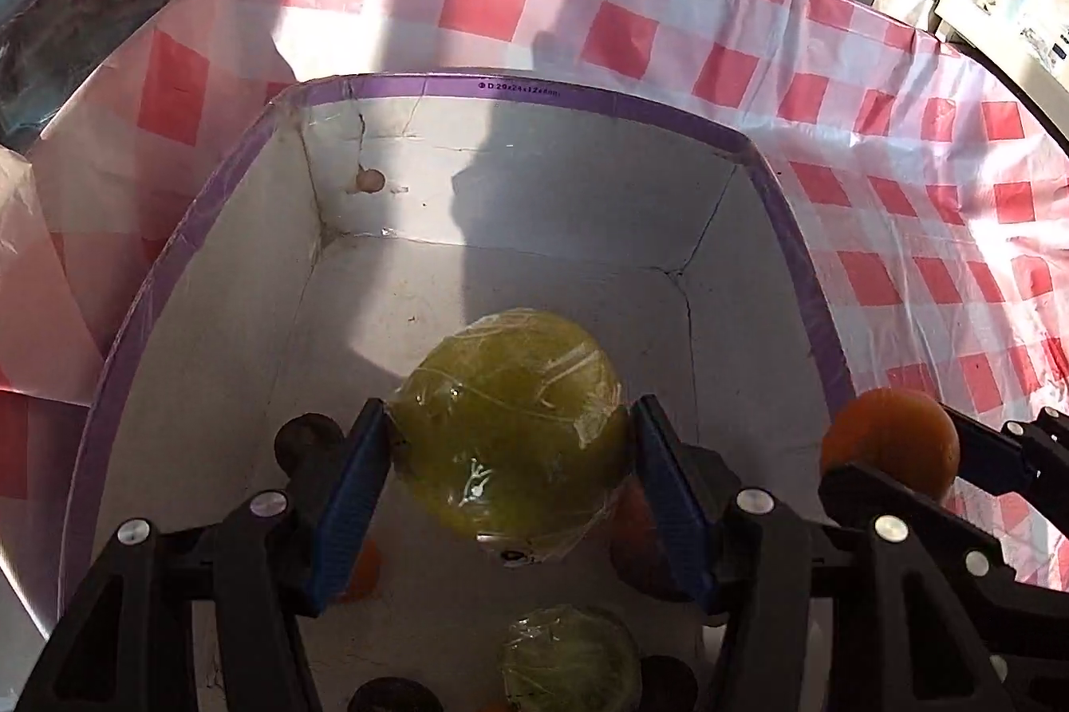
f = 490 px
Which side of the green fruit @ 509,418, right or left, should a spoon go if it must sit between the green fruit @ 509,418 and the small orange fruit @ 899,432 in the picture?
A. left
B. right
B

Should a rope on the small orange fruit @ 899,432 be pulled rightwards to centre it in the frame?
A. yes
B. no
B

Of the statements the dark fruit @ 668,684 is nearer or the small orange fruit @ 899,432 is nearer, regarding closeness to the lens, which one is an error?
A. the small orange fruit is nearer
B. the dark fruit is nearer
B

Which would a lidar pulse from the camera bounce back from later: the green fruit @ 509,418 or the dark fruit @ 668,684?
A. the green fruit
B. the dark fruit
B

